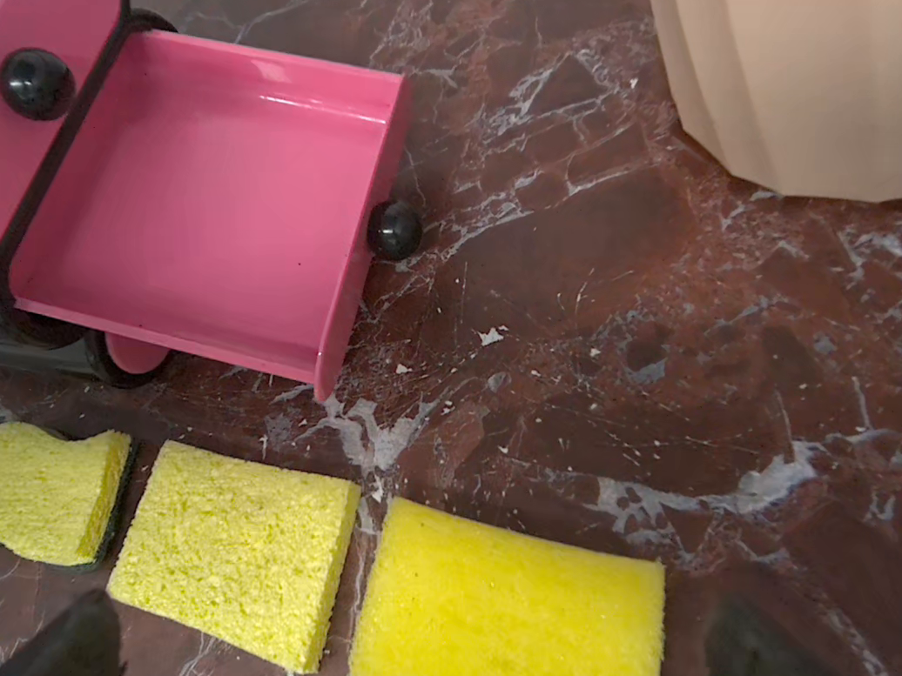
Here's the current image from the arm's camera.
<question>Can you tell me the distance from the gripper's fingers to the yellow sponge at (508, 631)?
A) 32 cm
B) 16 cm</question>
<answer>B)</answer>
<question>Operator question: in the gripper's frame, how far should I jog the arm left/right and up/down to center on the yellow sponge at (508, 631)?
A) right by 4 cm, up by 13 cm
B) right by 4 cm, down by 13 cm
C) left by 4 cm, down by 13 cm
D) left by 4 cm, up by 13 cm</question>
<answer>B)</answer>
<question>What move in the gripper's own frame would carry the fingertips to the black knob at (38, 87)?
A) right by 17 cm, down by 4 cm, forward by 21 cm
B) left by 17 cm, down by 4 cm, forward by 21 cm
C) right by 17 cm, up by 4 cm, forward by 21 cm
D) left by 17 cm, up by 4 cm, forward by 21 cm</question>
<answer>D)</answer>
